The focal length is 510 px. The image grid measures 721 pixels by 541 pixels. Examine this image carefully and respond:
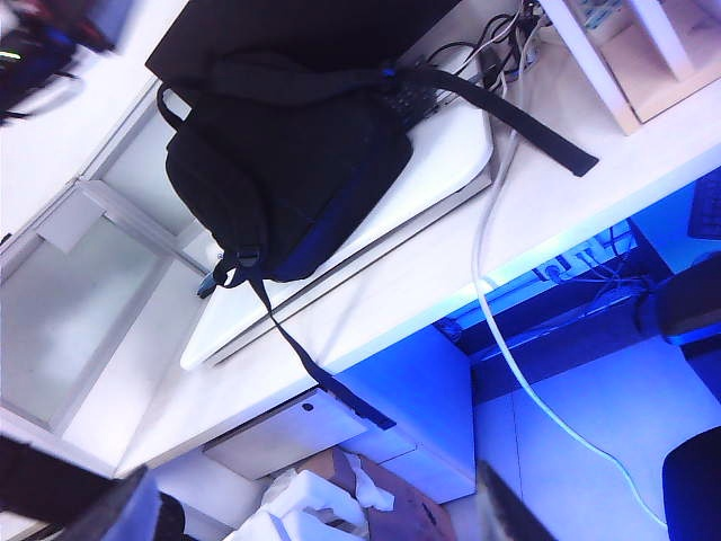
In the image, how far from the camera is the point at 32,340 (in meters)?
1.118

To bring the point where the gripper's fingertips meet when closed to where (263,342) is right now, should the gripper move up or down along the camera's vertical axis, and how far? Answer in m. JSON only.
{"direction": "down", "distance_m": 0.095}

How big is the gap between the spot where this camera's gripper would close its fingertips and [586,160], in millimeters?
566

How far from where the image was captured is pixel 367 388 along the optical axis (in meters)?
1.063

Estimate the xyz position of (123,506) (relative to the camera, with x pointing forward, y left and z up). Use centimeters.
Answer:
(8.1, 3.8, -3.7)

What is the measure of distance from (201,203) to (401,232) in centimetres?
32.2

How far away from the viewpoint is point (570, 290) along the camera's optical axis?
1405 millimetres

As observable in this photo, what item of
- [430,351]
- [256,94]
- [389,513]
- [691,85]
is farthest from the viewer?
[430,351]

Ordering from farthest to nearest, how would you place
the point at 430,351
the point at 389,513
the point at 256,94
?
1. the point at 430,351
2. the point at 389,513
3. the point at 256,94

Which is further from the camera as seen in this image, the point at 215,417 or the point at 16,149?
the point at 16,149

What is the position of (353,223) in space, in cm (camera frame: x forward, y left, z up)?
(78.4, 2.1, 6.9)

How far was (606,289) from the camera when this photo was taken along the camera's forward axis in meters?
1.363

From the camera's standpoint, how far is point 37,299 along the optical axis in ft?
3.829

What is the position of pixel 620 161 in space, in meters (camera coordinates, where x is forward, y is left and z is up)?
(0.542, -0.266, 0.113)

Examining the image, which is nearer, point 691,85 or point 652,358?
point 691,85

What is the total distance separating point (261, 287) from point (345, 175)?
241 millimetres

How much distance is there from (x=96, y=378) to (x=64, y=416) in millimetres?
109

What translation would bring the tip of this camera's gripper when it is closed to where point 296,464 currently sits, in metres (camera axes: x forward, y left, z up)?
(1.081, 0.152, -0.411)

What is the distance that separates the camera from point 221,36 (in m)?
0.881

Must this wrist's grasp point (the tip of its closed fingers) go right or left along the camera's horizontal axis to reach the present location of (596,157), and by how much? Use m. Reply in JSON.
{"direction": "right", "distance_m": 0.265}

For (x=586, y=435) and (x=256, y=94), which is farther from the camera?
(x=586, y=435)

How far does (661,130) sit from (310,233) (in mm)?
460

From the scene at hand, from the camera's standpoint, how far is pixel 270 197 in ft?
2.546

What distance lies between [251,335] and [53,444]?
18.83 inches

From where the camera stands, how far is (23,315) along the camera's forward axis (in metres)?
1.130

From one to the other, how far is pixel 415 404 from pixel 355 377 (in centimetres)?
21.2

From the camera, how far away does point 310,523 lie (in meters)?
0.913
